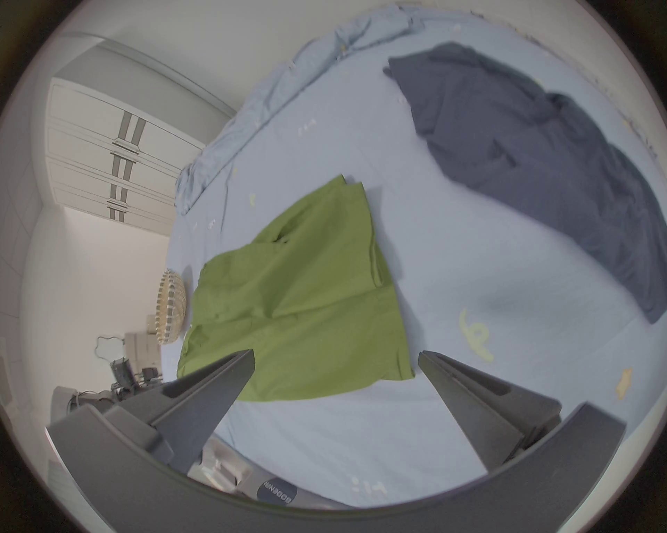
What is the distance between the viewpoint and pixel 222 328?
0.30 meters

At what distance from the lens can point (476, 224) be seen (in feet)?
0.47

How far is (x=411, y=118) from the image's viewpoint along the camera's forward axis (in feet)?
0.67

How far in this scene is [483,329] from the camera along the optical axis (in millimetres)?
125

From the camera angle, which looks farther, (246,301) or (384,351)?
(246,301)

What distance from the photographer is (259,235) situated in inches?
11.71

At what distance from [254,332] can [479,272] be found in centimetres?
29.6

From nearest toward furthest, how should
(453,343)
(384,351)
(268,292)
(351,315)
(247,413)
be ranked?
(453,343)
(384,351)
(351,315)
(268,292)
(247,413)

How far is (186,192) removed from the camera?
2.443 ft

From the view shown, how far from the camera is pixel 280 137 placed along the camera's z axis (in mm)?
382

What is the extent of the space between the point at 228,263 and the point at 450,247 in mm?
371

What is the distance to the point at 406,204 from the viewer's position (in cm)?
18.7

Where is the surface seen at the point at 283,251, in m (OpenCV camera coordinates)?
(-0.059, -0.019, 0.212)

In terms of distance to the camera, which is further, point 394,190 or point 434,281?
point 394,190

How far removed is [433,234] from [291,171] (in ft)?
0.91

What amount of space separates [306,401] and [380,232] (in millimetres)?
233

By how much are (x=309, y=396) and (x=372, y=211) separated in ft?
0.80

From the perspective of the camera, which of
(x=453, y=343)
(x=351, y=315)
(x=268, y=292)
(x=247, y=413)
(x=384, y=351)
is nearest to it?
(x=453, y=343)

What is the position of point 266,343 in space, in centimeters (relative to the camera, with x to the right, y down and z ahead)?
(-9.8, 11.4, 24.5)

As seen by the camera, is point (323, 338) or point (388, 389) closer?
point (388, 389)

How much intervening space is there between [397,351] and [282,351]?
0.15 meters

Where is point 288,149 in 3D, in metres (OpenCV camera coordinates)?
(-0.096, -0.254, 0.344)

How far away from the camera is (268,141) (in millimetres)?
417
